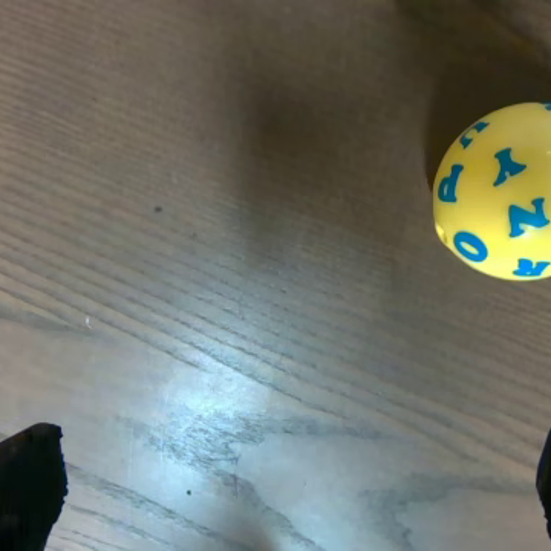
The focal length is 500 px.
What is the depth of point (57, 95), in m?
0.222
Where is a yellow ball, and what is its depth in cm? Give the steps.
Position in the image: (530, 178)
Opposite edges: (528, 104), (528, 279)
Apparent size = 279 - 104 = 175 px
True size ≈ 6.1 cm
Depth = focal length * true size / apparent size = 500 * 6.1 / 175 = 17.4 cm
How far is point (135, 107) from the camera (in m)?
0.222
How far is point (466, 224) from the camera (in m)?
0.178
